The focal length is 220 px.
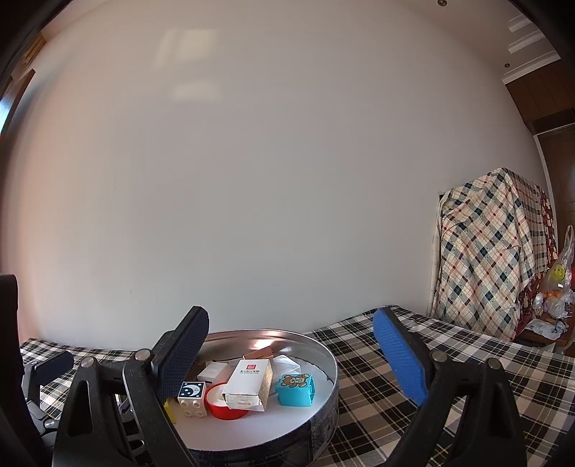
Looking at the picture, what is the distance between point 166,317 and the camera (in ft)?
1.308

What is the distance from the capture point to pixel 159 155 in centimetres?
37.7

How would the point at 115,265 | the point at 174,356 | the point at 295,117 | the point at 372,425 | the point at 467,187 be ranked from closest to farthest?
the point at 174,356 → the point at 372,425 → the point at 115,265 → the point at 295,117 → the point at 467,187

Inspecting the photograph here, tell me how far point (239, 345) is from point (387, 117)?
66.6 cm

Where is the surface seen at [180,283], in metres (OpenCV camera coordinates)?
(-0.224, 0.073, 0.409)

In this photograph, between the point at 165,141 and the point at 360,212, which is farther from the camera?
the point at 360,212

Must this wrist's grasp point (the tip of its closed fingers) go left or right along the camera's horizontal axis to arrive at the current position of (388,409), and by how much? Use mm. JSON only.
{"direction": "right", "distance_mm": 109}

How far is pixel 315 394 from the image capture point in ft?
0.727

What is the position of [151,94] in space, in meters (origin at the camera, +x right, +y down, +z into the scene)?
(-0.315, -0.351, 0.338)

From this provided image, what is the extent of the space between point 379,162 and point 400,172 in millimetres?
75

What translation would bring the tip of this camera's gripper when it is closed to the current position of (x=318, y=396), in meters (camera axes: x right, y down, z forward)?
(0.033, 0.140, 0.087)

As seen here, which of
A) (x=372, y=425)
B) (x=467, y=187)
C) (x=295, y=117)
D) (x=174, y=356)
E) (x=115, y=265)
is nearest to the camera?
(x=174, y=356)

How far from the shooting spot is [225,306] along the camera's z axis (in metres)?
0.429

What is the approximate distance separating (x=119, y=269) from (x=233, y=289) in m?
0.255

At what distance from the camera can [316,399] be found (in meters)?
0.212

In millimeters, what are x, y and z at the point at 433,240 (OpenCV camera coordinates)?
(435, -23, 567)

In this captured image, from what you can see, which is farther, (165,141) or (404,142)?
(404,142)

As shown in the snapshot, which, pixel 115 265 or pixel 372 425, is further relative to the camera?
pixel 115 265

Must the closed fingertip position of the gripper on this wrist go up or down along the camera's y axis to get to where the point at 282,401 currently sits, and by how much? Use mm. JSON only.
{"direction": "down", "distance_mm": 140}

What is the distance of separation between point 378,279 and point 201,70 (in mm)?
674

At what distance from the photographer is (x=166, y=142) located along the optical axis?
0.377 metres

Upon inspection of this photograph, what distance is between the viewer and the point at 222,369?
0.274m

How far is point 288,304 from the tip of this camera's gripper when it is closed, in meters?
0.342

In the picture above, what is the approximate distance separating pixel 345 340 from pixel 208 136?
1.622 ft

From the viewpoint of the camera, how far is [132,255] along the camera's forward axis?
1.218ft

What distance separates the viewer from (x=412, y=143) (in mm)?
532

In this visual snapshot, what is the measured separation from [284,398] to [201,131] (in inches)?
19.34
